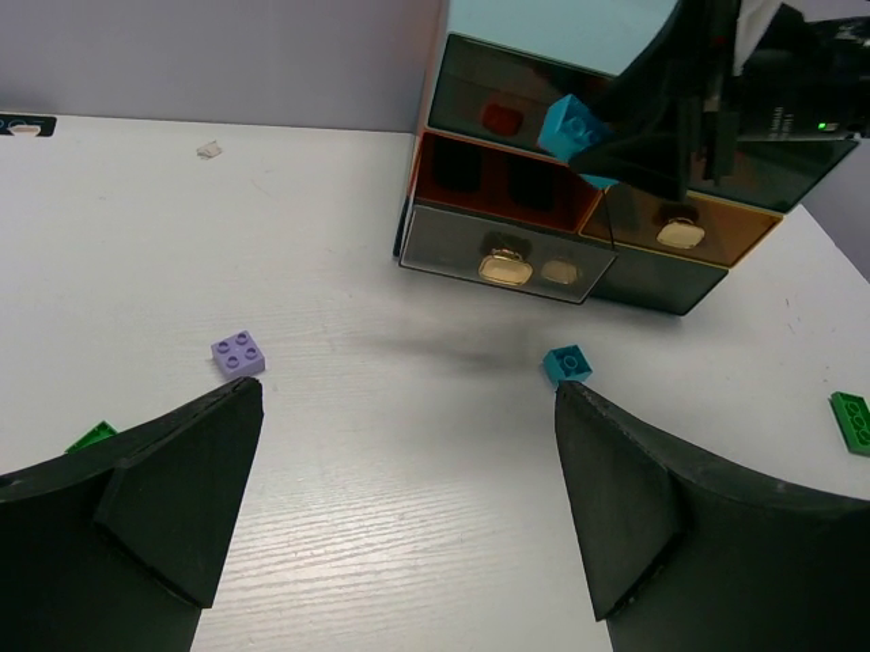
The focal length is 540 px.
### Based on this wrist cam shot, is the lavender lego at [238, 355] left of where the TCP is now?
yep

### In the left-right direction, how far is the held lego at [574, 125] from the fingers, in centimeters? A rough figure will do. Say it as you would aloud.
right: ten centimetres

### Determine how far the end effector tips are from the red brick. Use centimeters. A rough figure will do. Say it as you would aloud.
thirty-three centimetres

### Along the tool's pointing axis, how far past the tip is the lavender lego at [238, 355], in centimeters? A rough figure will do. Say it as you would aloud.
seventeen centimetres

